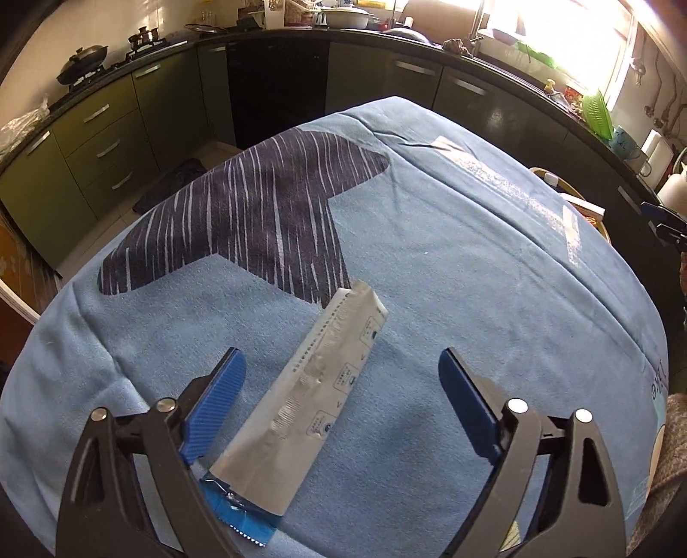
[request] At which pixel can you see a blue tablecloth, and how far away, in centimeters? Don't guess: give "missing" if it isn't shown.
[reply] (451, 301), 14.2 centimetres
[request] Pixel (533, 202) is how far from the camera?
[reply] ~21.9 centimetres.
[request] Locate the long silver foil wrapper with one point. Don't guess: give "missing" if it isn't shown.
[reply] (317, 386)
